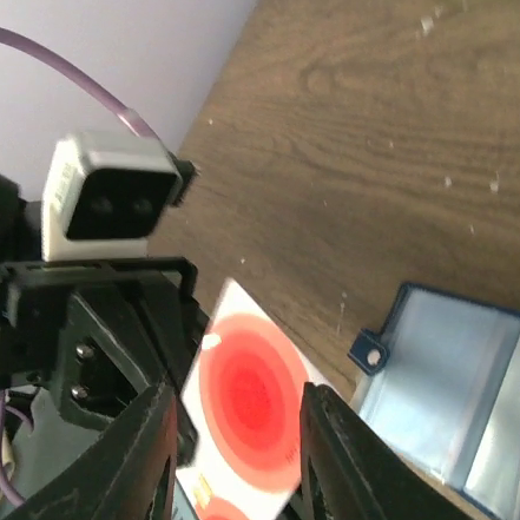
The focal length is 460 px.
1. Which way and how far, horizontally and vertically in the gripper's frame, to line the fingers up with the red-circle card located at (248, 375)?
It's 3 mm right and 26 mm down in the gripper's frame.
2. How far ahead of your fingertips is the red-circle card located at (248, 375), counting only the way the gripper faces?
Estimated 41 mm.
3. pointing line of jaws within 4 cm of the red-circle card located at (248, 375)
Yes.
